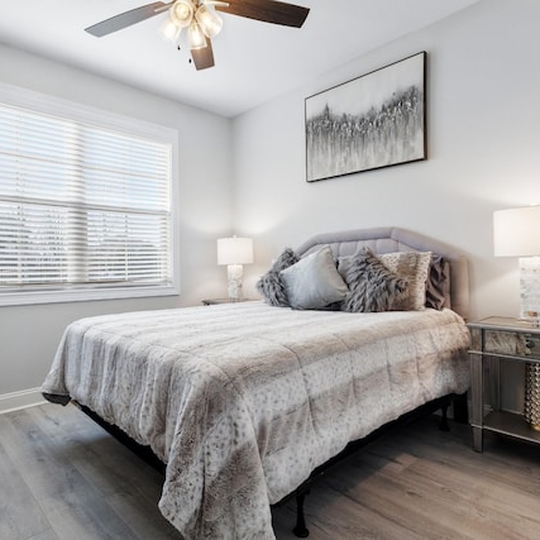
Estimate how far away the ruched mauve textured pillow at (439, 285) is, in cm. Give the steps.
Opposite edges: (439, 255), (437, 309)
Actual size ≈ 38.1 cm
Apparent size = √((439 - 437)² + (309 - 255)²) = 54 px
Focal length ≈ 390 px
Depth = focal length × actual size / apparent size = 390 × 38.1 / 54 = 275.2 cm
